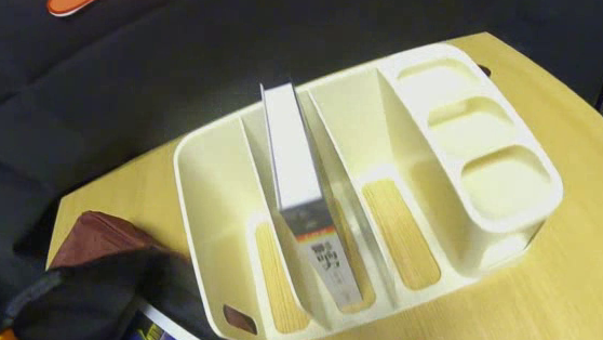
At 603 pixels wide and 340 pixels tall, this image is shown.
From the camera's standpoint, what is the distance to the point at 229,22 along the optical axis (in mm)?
511

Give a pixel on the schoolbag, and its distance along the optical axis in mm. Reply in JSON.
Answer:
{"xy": [96, 239], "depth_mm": 463}

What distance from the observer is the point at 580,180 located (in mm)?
376

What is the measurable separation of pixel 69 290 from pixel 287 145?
0.815ft

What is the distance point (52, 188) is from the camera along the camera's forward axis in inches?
27.23

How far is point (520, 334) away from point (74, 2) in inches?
29.88

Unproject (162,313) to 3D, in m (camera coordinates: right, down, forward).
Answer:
(-0.180, 0.204, 0.383)

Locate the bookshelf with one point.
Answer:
(356,184)

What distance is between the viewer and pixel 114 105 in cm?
57.3

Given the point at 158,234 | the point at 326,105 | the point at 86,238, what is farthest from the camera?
the point at 158,234

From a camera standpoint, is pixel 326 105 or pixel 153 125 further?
pixel 153 125

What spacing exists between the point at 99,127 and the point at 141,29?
0.832 ft

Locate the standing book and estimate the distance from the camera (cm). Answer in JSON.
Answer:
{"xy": [302, 196], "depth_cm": 21.4}

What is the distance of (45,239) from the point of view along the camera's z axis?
0.71 m

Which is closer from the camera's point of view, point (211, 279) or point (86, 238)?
point (211, 279)

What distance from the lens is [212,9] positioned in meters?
0.48

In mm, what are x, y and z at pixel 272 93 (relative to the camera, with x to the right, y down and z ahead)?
(-25, -77, 299)

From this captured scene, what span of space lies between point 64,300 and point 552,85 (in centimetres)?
81.5

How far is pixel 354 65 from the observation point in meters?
0.67

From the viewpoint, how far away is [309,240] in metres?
0.24
